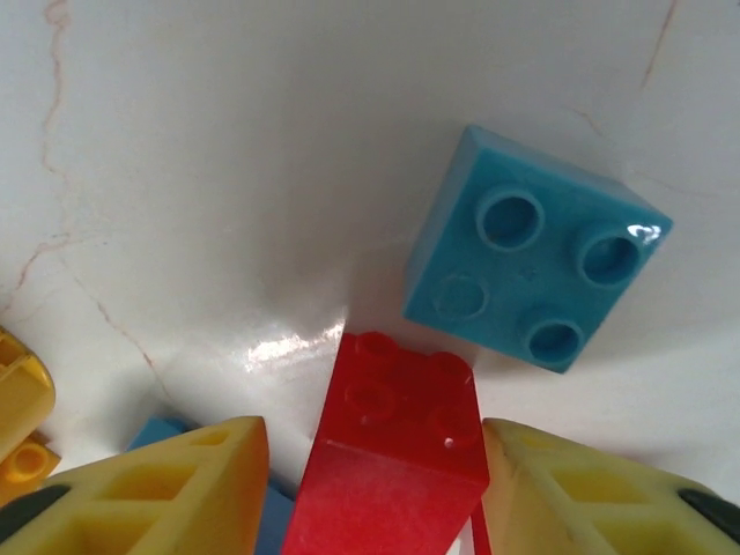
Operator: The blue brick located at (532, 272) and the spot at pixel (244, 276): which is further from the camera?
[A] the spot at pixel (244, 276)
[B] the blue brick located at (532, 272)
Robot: A
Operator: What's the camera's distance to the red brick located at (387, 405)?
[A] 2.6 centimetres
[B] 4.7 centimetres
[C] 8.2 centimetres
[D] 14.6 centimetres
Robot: C
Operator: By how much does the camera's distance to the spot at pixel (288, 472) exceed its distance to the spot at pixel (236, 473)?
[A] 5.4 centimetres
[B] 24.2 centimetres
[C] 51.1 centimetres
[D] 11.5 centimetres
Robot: A
